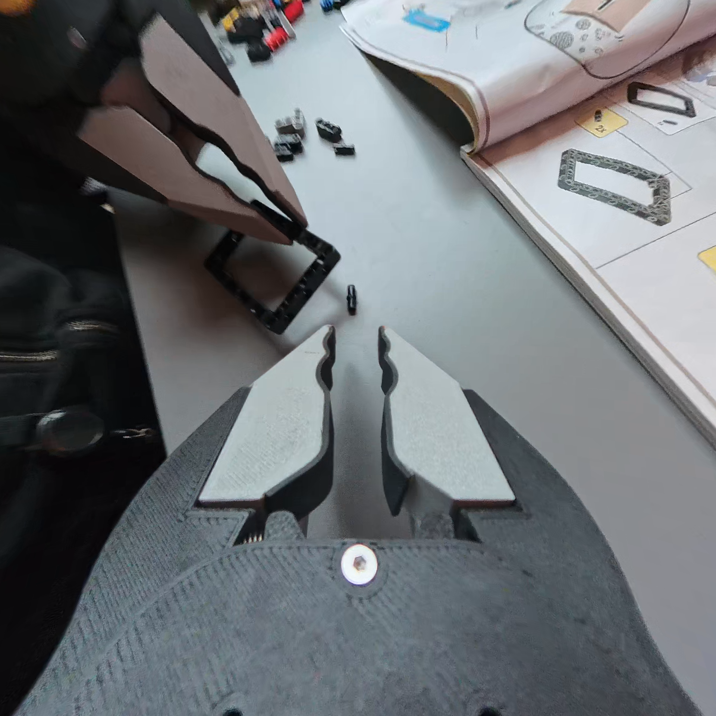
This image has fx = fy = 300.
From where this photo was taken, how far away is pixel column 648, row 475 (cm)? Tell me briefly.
Depth: 12.7 centimeters.

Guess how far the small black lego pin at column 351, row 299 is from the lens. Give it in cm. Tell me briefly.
Roughly 17.7 centimeters.

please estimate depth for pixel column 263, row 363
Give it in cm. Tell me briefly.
It's about 17.9 centimeters away.

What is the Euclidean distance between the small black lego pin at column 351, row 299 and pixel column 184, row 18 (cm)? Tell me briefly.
Best guess: 14.4 centimeters.

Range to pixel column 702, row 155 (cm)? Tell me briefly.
Its depth is about 16.6 centimeters.

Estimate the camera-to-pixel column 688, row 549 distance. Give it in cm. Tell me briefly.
The camera is 11.7 centimeters from pixel column 688, row 549.

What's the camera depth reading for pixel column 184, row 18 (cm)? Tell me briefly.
13.3 centimeters.

